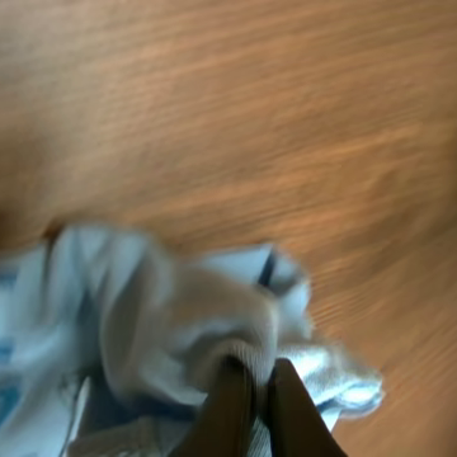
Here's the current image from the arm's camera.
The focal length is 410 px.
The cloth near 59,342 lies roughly 83mm from the fingertips.
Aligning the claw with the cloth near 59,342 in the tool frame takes 69mm left and 25mm down.
